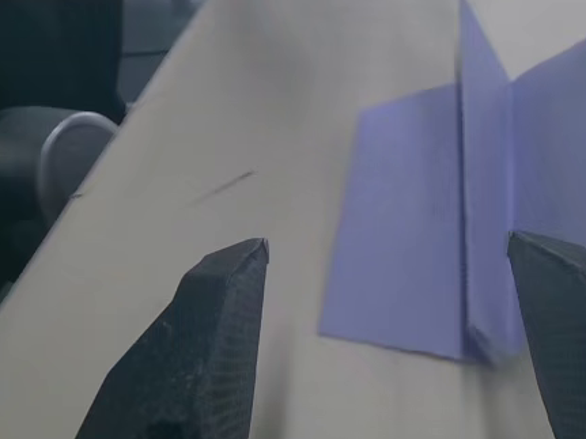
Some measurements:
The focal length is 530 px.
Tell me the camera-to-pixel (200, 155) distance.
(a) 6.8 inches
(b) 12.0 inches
a
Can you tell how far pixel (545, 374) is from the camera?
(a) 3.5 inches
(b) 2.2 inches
a
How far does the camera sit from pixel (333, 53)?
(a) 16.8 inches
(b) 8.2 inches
b
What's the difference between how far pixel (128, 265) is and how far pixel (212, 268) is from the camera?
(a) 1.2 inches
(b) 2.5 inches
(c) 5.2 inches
b
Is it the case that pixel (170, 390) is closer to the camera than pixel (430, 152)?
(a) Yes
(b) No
a
